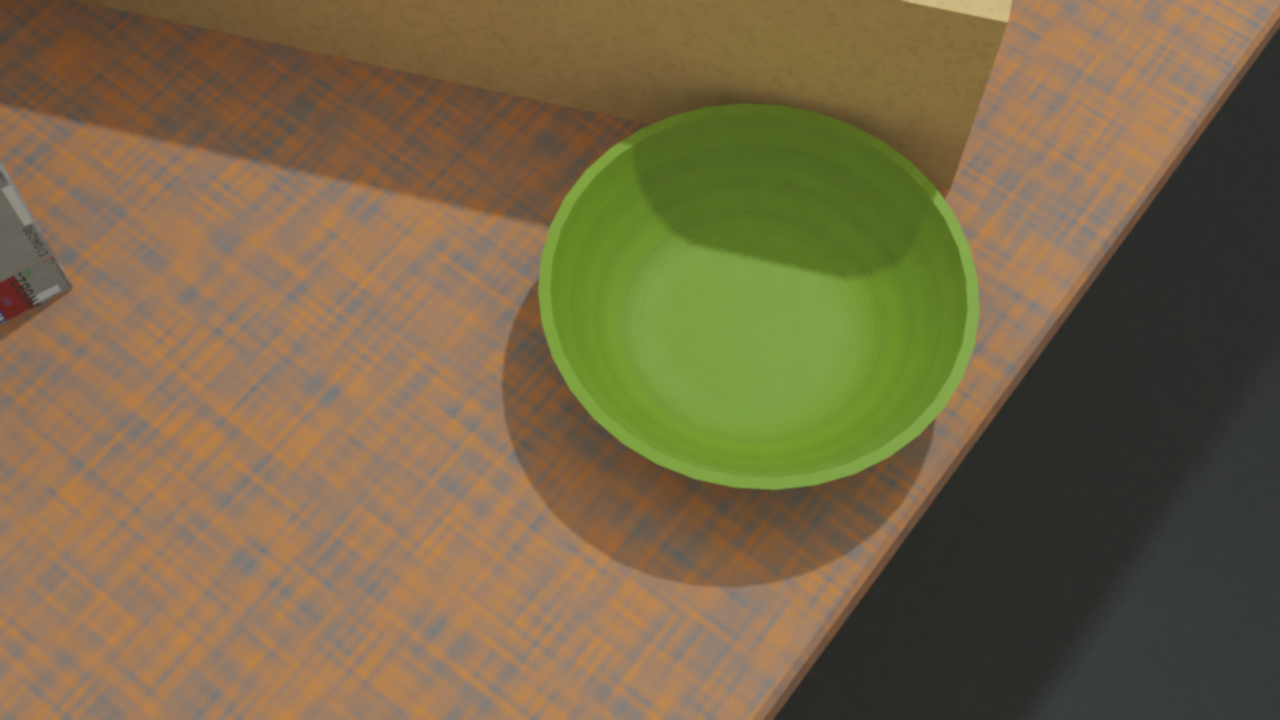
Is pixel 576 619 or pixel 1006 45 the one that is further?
pixel 1006 45

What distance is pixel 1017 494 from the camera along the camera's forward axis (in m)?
1.24

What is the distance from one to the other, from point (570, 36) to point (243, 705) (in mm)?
195

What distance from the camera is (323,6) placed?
45.5cm

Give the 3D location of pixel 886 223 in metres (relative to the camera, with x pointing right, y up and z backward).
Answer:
(0.067, 0.037, -0.436)

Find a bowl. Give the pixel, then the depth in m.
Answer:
[758, 296], 0.437 m

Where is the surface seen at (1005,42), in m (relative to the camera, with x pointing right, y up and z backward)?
(0.110, 0.095, -0.482)

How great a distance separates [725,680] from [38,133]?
25.1cm

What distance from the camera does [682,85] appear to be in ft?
1.46

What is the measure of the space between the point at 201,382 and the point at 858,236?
0.18 meters

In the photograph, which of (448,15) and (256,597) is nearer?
(256,597)

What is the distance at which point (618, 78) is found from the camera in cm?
45.1

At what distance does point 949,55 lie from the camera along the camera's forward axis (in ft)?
1.34

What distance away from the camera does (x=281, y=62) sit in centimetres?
47.5

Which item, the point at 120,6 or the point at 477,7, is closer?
the point at 477,7

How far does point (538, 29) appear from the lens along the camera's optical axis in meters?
0.44

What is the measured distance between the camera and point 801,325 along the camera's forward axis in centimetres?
43.3

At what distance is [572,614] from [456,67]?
16.6 cm
